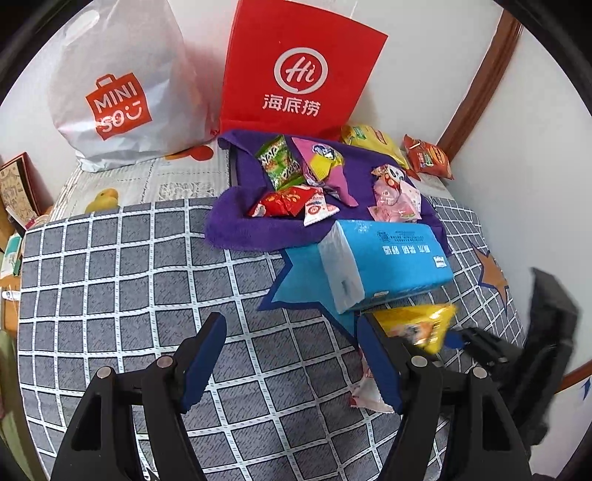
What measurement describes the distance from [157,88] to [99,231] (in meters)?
0.19

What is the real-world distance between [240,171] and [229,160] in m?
0.02

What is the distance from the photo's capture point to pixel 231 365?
17.8 cm

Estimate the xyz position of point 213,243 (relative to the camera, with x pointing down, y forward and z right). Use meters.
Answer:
(-0.015, 0.230, -0.083)

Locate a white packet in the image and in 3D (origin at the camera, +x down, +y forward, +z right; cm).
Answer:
(368, 394), at (12.7, 17.5, 7.1)

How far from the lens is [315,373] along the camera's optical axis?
0.19 metres

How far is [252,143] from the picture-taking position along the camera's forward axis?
334 millimetres

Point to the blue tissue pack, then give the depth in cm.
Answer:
(385, 266), 20.8 cm

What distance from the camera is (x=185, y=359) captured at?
73mm

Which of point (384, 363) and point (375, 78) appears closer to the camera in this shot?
point (384, 363)

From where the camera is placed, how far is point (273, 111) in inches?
12.55

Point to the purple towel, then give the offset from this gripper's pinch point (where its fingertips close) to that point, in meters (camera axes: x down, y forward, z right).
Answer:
(237,229), offset (-0.062, 0.091, -0.054)

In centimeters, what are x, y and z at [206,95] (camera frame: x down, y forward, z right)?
(-27.3, 29.2, -14.4)

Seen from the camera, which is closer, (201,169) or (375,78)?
(201,169)

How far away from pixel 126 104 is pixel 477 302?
0.63m

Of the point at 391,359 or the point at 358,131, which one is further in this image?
the point at 358,131

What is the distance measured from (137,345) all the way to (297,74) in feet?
1.32

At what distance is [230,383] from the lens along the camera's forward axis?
0.552 ft

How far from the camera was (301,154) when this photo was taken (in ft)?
0.95

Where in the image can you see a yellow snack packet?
(418, 324)

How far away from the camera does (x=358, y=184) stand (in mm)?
368
